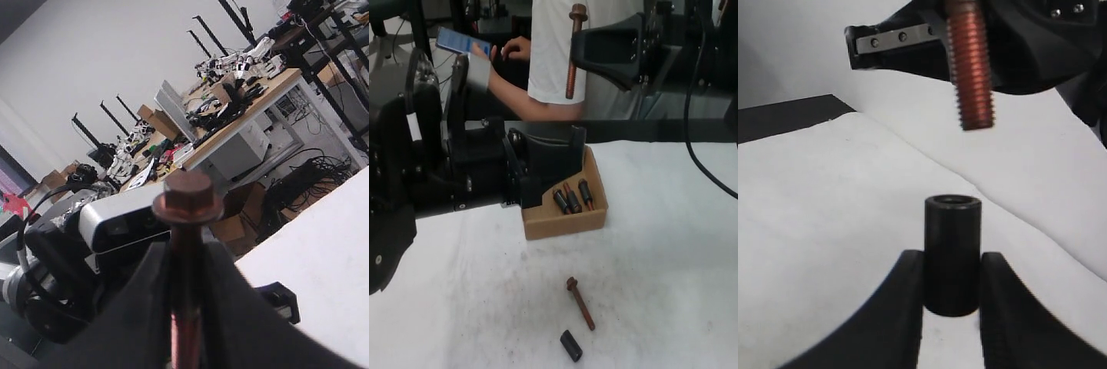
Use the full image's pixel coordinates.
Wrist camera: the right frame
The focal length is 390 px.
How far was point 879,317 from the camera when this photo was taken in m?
0.08

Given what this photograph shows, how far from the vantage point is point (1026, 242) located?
0.68 m

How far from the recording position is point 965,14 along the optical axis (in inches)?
3.51

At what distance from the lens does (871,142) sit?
0.72 meters

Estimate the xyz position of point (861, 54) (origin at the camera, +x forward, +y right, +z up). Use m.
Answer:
(0.183, -0.029, 0.061)

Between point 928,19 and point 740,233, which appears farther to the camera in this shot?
point 740,233

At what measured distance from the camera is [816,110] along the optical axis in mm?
723

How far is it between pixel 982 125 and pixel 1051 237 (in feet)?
2.23

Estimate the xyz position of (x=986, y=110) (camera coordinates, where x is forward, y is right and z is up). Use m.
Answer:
(0.092, 0.015, 0.018)

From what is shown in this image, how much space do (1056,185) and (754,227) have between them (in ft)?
1.60

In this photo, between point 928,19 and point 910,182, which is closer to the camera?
point 928,19

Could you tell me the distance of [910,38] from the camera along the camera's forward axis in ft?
0.56

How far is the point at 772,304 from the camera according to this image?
0.38 meters

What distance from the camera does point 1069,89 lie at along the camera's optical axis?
0.26m

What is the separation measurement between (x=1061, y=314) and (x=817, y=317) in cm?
34.8

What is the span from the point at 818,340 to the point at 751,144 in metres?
0.31

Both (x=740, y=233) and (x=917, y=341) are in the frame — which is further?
(x=740, y=233)
